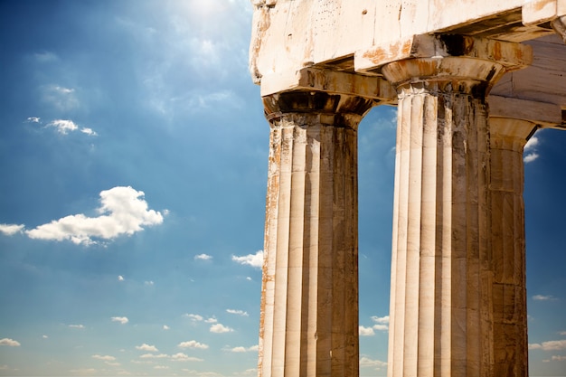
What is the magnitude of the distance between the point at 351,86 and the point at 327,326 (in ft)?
23.0

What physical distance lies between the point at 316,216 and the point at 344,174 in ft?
5.11

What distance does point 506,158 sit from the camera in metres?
38.8

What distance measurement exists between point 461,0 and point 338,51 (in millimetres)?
5292

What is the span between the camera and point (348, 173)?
36.2 m

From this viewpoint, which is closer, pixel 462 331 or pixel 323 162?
pixel 462 331

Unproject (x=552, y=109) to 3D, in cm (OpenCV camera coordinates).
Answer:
(847, -247, 3850)

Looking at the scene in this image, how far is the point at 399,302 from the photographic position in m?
30.8

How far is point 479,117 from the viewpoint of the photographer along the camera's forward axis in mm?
31000

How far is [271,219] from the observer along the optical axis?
120ft

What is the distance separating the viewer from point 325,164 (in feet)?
118

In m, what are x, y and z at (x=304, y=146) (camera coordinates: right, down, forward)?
(0.63, -1.25, 36.12)

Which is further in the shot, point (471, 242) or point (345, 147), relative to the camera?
point (345, 147)

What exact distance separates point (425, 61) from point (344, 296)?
8.22 metres

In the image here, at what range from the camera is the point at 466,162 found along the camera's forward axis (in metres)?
30.6

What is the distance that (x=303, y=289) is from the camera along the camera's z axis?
116 ft

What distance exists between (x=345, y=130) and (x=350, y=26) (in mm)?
4007

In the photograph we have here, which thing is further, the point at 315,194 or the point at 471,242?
the point at 315,194

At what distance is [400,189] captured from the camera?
102 ft

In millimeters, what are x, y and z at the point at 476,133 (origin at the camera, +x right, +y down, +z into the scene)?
(4856, -1388, 30875)

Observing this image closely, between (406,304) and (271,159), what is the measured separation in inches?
319
